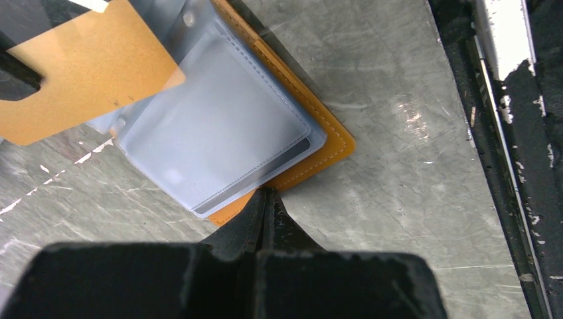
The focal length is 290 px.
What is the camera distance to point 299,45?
0.338 feet

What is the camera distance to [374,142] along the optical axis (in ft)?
0.386

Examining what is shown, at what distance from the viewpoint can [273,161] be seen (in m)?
0.126

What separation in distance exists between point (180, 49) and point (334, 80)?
0.192 ft

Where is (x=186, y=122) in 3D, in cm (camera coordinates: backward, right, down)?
(-12.6, -4.2, -1.7)

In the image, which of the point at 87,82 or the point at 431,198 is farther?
the point at 431,198

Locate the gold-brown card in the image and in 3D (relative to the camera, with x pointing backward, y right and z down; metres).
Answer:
(87, 72), at (-0.101, -0.069, -0.031)

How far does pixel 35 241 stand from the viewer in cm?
30.7

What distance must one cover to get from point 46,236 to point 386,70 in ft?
1.151

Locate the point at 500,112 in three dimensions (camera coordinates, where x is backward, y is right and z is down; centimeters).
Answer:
(-9.7, 7.5, -1.7)

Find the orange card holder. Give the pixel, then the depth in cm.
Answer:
(334, 142), 11.9 cm

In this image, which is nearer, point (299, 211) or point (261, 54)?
point (261, 54)

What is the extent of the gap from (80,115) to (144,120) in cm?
2.5

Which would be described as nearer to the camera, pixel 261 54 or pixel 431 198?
pixel 261 54

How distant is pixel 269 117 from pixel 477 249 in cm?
11.7

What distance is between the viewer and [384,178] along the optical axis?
0.127m

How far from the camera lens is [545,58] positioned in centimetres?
8.4

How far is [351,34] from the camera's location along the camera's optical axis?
96 mm

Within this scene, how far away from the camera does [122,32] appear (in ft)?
0.296
